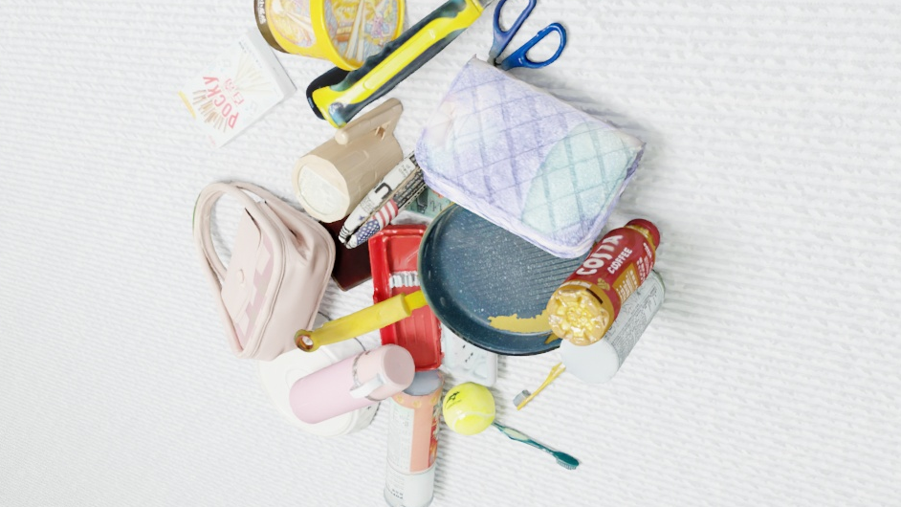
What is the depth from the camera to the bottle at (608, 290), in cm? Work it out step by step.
Opposite edges: (648, 220), (559, 338)
Real size across the line of sight ≈ 13.8 cm
Size in the image = sqrt((648 - 559)^2 + (338 - 220)^2) = 148 px
Focal length ≈ 880 px
Distance from the camera = focal length * real size / size in the image = 880 * 13.8 / 148 = 82.1 cm
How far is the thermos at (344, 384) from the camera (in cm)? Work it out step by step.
Opposite edges: (290, 406), (413, 360)
Real size across the line of sight ≈ 16.4 cm
Size in the image = sqrt((413 - 290)^2 + (406 - 360)^2) = 131 px
Distance from the camera = focal length * real size / size in the image = 880 * 16.4 / 131 = 110.2 cm
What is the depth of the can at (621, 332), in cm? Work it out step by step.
Opposite edges: (563, 366), (664, 287)
Real size across the line of sight ≈ 12.5 cm
Size in the image = sqrt((664 - 563)^2 + (366 - 287)^2) = 128 px
Distance from the camera = focal length * real size / size in the image = 880 * 12.5 / 128 = 85.9 cm
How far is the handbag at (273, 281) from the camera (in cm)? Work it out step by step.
Opposite edges: (256, 184), (256, 360)
Real size across the line of sight ≈ 22.7 cm
Size in the image = 360 - 184 = 176 px
Distance from the camera = focal length * real size / size in the image = 880 * 22.7 / 176 = 113.5 cm
